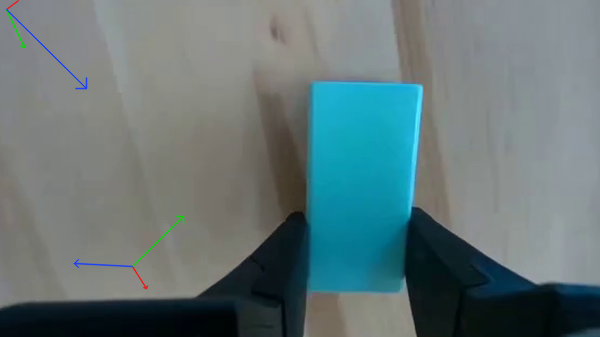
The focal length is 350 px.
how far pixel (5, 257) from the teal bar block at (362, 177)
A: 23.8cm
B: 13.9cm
B
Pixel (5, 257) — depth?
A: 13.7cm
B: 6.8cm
A
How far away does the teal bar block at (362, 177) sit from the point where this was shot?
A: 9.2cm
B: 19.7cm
A
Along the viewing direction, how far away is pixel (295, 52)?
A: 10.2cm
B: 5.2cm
A
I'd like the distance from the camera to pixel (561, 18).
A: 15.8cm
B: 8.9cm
B
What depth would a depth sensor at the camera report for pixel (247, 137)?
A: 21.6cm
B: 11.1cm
B
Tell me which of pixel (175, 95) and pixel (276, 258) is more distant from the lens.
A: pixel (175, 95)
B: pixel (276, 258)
A
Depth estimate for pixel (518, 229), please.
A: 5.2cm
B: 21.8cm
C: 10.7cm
C
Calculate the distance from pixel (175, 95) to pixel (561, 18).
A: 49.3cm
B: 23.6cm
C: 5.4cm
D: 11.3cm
D
